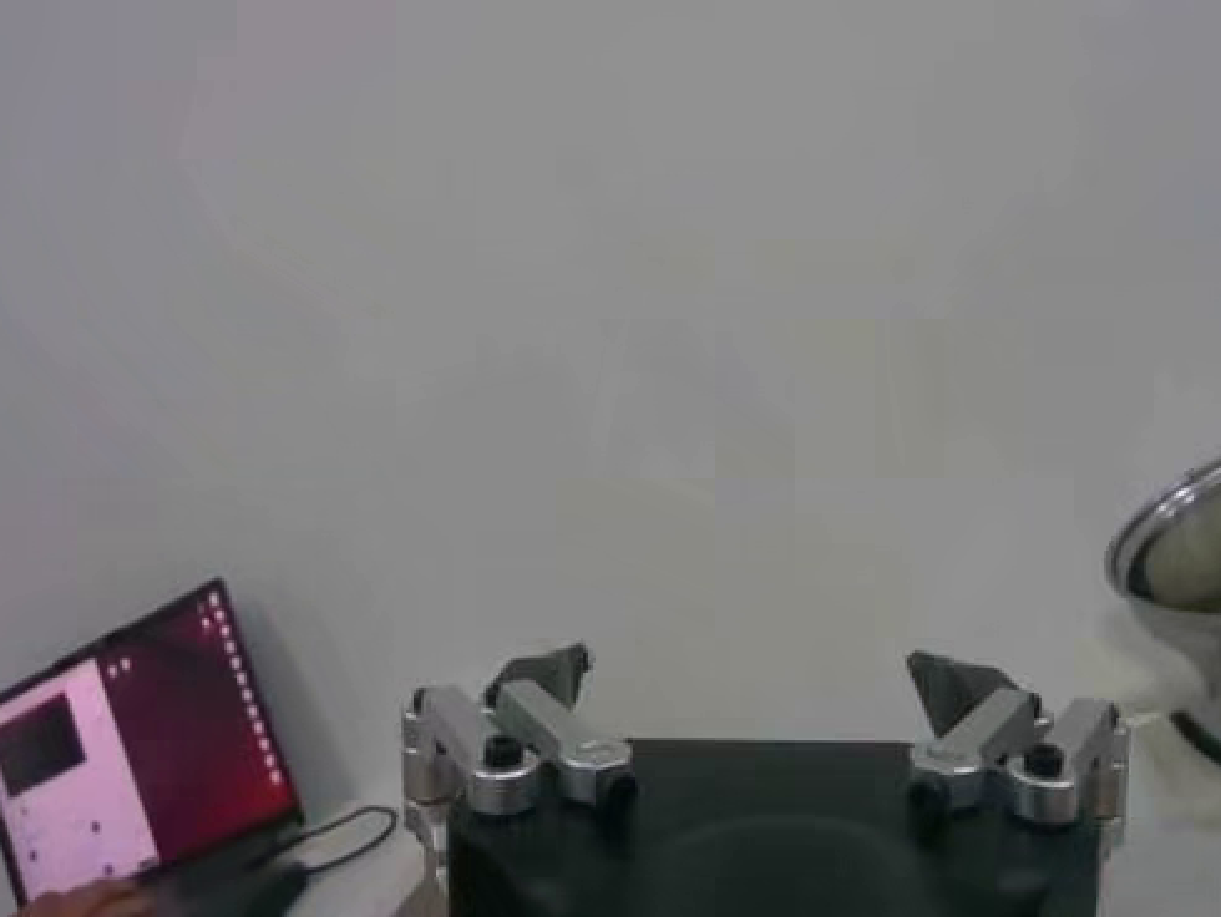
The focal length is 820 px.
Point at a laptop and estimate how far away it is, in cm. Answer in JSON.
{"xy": [120, 746], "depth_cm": 80.7}
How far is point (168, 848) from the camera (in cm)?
79.3
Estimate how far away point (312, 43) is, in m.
0.768
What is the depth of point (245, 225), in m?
0.791
